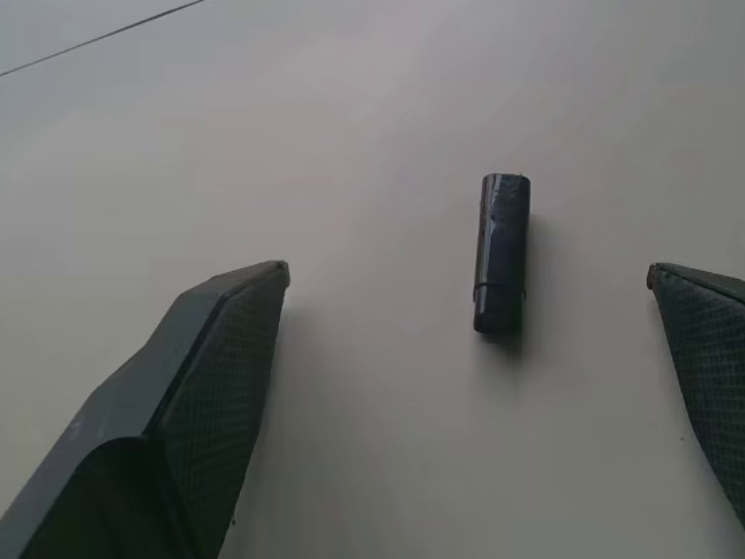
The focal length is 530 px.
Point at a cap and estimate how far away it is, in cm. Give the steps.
Location: (501, 252)
Opposite edges: (496, 334), (506, 174)
Apparent size = √((506 - 496)² + (334 - 174)²) = 160 px
Physical size ≈ 3.1 cm
Distance = focal length × physical size / apparent size = 530 × 3.1 / 160 = 10.3 cm
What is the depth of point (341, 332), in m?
0.10
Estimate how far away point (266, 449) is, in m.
0.09
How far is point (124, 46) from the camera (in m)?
0.16
